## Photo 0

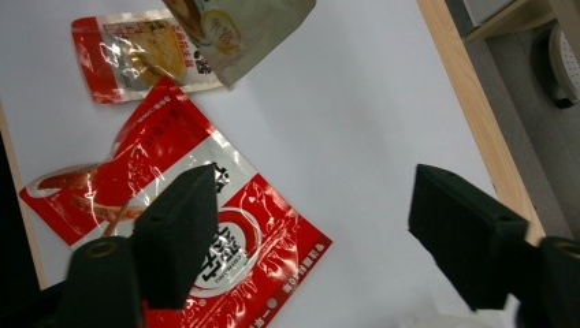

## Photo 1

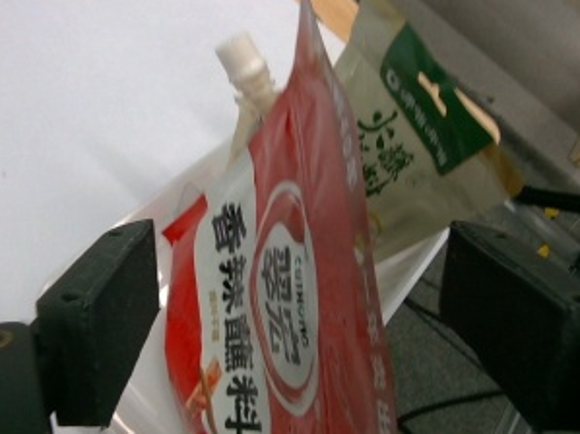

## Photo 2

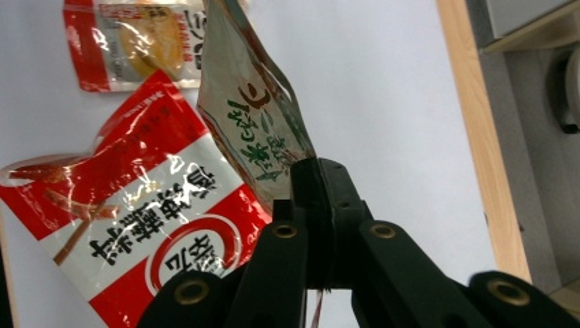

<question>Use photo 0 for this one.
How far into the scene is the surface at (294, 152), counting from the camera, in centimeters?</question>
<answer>31.7 cm.</answer>
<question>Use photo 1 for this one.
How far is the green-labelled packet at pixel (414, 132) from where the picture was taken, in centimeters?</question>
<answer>24.9 cm.</answer>
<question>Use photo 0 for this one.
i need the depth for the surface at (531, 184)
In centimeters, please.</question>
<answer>About 131.0 cm from the camera.</answer>
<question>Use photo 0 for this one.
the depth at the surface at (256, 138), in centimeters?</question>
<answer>30.7 cm or so.</answer>
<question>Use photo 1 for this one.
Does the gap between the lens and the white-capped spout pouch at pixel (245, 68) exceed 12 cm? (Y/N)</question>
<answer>Y</answer>
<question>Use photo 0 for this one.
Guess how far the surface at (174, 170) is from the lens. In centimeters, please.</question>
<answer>Close to 26.1 cm.</answer>
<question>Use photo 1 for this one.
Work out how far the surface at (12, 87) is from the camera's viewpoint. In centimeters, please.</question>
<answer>31.1 cm from the camera.</answer>
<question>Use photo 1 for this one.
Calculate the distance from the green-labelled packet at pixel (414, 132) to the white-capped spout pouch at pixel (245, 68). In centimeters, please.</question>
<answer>11.3 cm or so.</answer>
